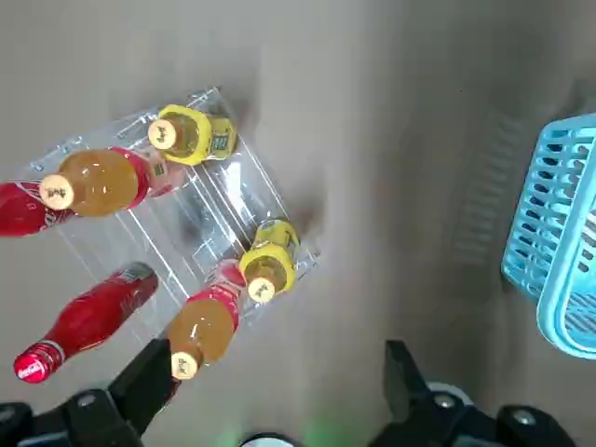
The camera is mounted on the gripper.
Operator: Is the tray at pixel [219, 199] out past 240 millimetres from the camera?
Robot: yep
Operator: between the point at [344, 407] and the point at [154, 25] which is further from camera
Robot: the point at [344, 407]
Operator: Tell me the distance between the camera and the point at [51, 231].
Robot: 612 millimetres
Operator: What's the range from the camera to the point at [468, 20]?
Robot: 512 millimetres
Operator: Tell me the distance from the viewpoint to the point at [241, 65].
Robot: 537 millimetres
Operator: how far the tray at pixel [219, 199] from the point at [414, 228]
Robot: 321 millimetres
